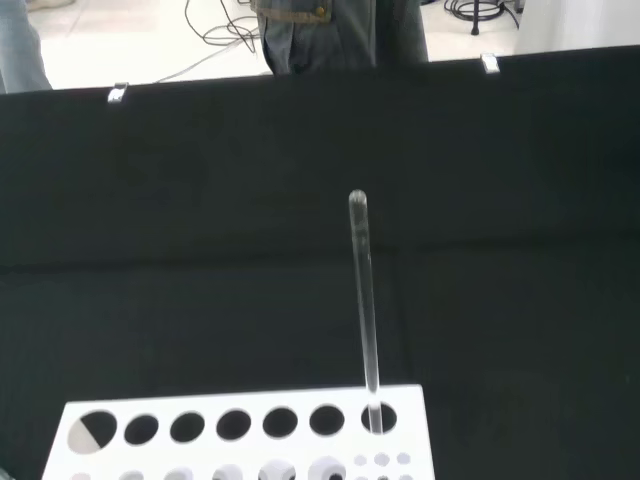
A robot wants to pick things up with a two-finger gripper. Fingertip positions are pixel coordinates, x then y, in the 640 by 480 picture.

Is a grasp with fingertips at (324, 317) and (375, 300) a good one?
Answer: No

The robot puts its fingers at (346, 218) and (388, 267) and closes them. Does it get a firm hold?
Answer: Yes

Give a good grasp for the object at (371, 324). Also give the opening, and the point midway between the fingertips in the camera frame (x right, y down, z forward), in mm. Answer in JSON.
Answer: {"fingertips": [[331, 259], [393, 244]], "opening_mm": 31, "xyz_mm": [19, 5, 290]}

